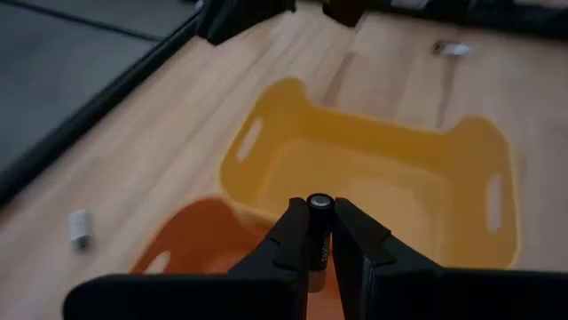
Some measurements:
Operator: For this image, is the surface at (463, 156) less than 500 millimeters away from the camera? (yes/no)
Robot: Yes
Operator: Along the viewing direction, how far away is the surface at (106, 40)?
Robot: 2026 millimeters
Operator: Say how far the surface at (16, 48) is from the surface at (17, 232).
Robot: 2548 millimeters
